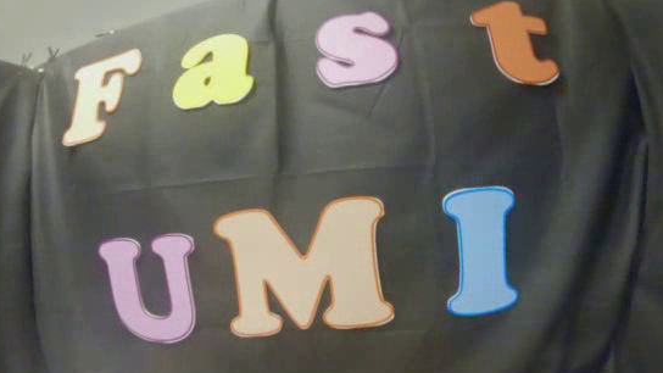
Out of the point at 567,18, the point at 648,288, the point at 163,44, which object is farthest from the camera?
the point at 163,44

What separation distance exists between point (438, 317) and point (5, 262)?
3.992 ft

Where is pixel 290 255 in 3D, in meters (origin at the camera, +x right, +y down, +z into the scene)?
(-0.087, 0.166, 0.825)

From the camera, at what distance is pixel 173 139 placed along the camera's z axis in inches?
35.92

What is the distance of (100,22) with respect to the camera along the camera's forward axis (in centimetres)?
105.2

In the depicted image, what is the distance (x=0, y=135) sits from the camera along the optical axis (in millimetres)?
885

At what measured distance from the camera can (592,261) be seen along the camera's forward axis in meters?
0.736

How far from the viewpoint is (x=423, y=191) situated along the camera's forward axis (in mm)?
812

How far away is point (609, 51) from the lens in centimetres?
74.9

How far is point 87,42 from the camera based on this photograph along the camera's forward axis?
1.058 m

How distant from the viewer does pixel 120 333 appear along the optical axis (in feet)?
2.851

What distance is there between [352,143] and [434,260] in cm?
33.1

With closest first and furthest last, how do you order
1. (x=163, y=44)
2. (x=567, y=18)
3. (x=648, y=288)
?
(x=648, y=288) < (x=567, y=18) < (x=163, y=44)

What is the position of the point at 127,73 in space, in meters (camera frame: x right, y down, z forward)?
(-0.568, -0.390, 0.972)

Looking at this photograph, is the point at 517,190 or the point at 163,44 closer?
the point at 517,190

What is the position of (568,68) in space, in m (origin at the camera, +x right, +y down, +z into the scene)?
(0.567, -0.352, 0.789)

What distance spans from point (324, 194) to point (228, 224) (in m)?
0.228

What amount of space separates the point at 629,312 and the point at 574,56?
707 millimetres

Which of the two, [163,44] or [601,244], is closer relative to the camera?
[601,244]

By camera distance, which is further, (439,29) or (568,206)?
(439,29)

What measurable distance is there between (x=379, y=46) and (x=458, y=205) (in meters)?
0.453

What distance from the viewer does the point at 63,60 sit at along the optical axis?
1045mm

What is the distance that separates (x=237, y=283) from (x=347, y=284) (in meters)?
0.249
